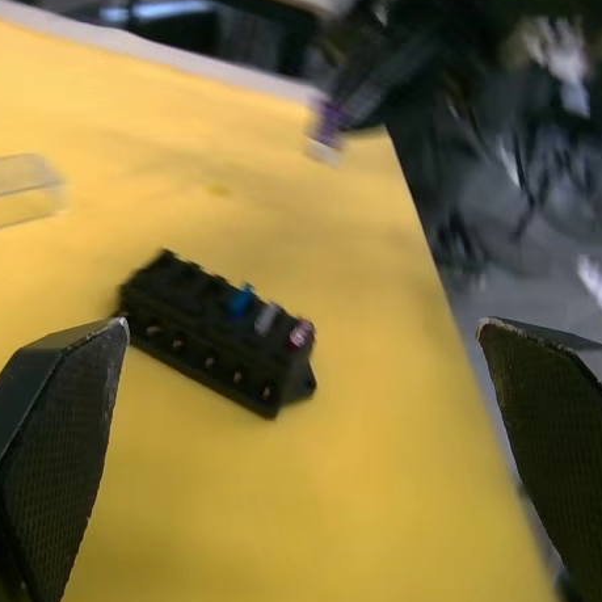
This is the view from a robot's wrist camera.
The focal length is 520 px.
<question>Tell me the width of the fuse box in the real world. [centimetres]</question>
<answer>Looks like 4.9cm.</answer>
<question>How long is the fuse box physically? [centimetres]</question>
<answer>Looks like 9.8cm.</answer>
